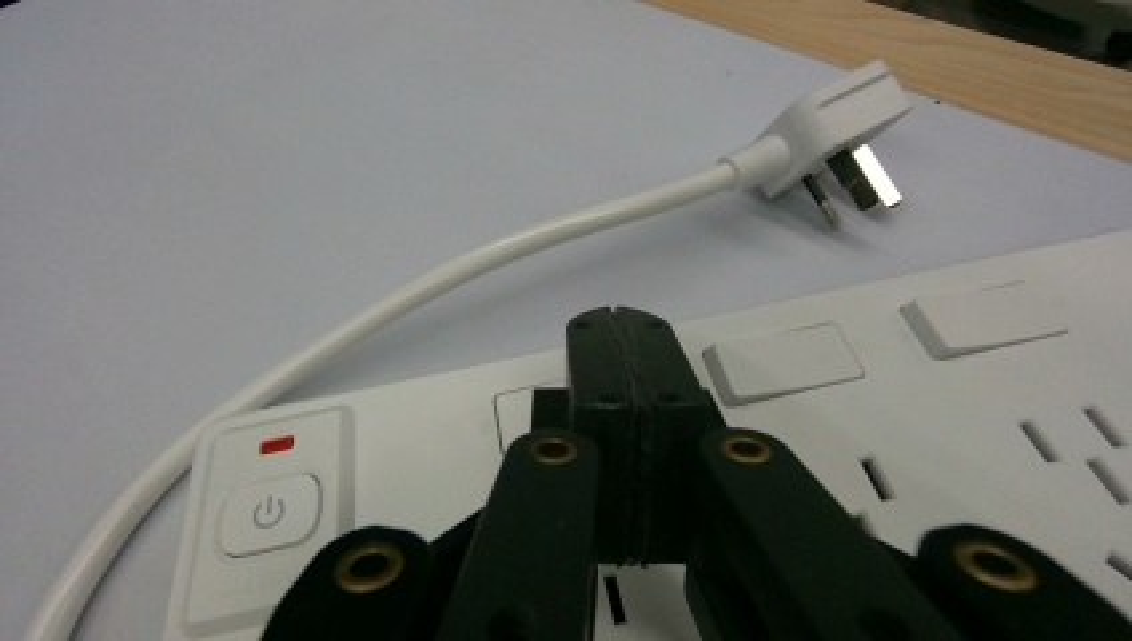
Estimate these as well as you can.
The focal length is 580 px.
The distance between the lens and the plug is 151mm.
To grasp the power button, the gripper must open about 18mm.
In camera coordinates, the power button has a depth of 104mm.
